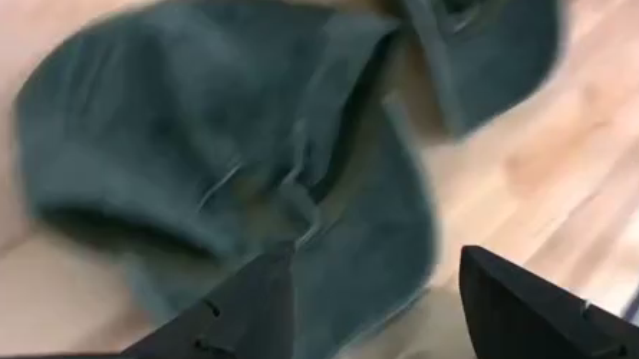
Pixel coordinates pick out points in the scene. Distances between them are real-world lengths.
**How far do you reckon pixel (332,106) is from pixel (476,91)?**
0.132m

**Where along the depth axis is pixel (127,167), counting from the camera?**
0.229m

**So how far away from us is pixel (332,106) in this picture?**
0.273m

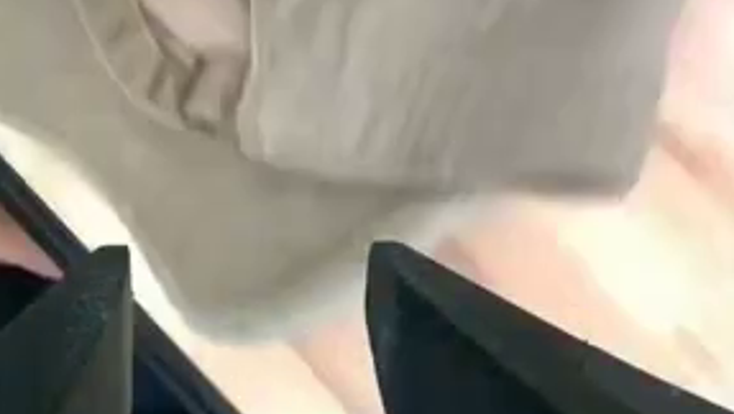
**How far do you reckon pixel (95,8) is from pixel (433,88)?**
0.097m

**Where along the depth axis is pixel (121,157), counting from the camera?**
0.246m

**So how far away from us is pixel (95,8) in this picture?**
0.226m

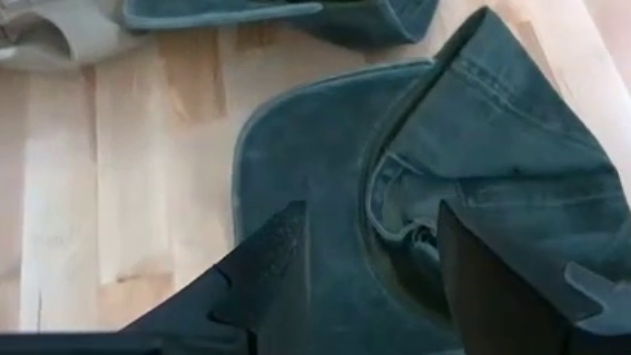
**How far do you reckon pixel (222,244) is from pixel (301,286)?**
0.219m

**Where along the depth axis is pixel (508,243), counting from the camera?**
0.083m

**So how far away from us is pixel (301,286) in this picture?**
0.093m

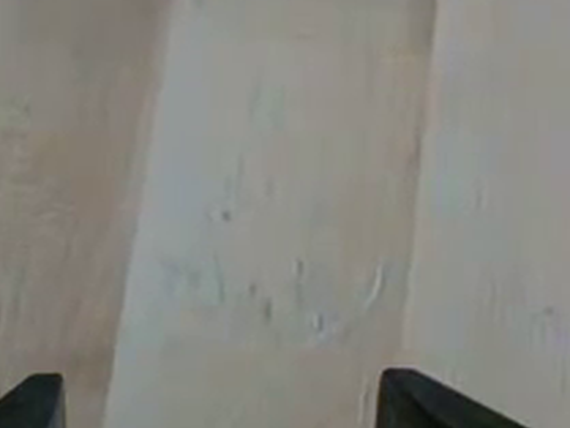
**How far do you reckon pixel (535,336) is from pixel (85,28)?**
0.093m

**Where along the depth axis is pixel (535,336), counting from the camera?**
0.152m

**So how far away from us is pixel (238,50) in this picture?**
0.159m

